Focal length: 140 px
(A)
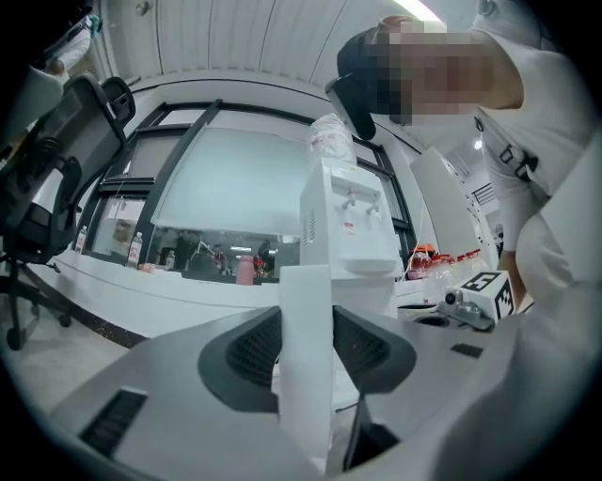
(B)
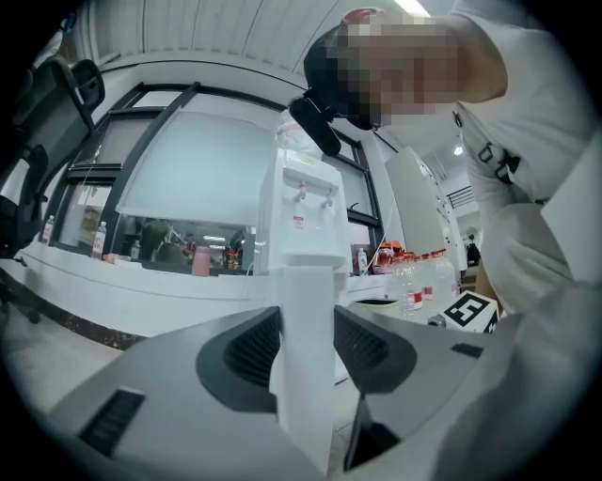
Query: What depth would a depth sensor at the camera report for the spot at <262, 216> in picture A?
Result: 1.083 m
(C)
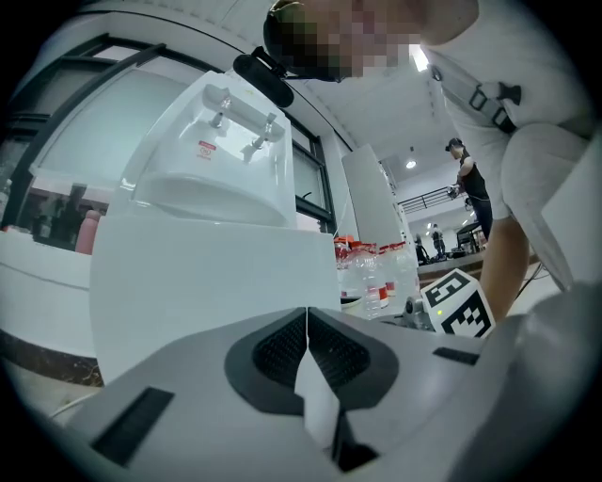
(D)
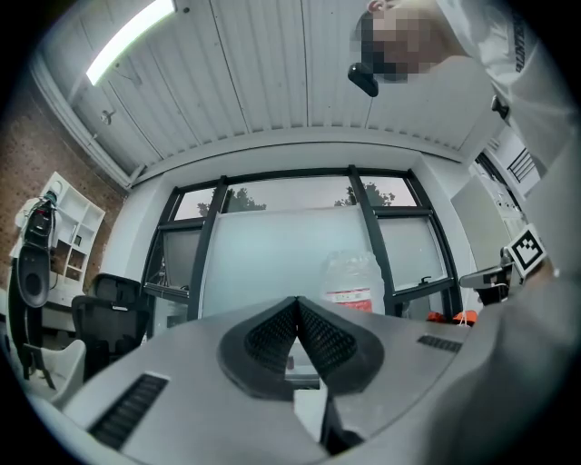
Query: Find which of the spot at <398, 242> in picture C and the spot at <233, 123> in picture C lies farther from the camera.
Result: The spot at <398, 242> in picture C
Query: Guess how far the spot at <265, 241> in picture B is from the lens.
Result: 0.408 m
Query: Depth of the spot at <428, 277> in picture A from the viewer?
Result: 0.728 m
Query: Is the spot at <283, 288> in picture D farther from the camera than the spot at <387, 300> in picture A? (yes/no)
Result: Yes
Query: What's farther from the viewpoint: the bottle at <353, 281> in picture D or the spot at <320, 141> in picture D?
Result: The spot at <320, 141> in picture D
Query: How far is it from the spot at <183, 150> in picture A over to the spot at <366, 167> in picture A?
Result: 2.075 m
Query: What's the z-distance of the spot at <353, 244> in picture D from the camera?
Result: 1.226 m
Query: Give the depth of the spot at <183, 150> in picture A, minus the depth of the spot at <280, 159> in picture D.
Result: -0.562 m
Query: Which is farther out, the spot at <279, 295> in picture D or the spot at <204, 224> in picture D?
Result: The spot at <204, 224> in picture D
